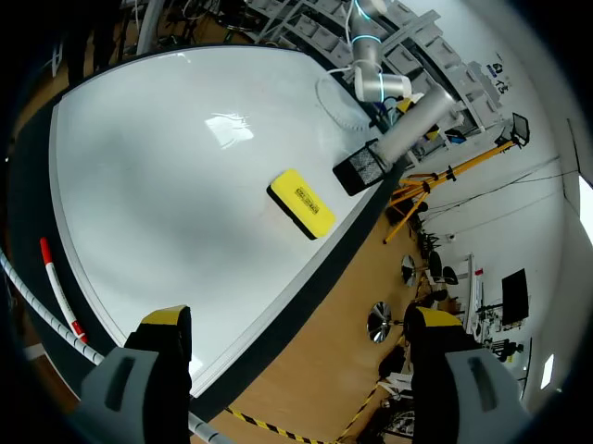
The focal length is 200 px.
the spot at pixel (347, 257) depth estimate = 34.2 cm.
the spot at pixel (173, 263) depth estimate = 18.5 cm.
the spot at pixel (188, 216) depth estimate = 20.9 cm.
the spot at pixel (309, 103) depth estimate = 43.6 cm.
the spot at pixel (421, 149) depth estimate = 182.4 cm.
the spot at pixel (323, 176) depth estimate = 36.8 cm.
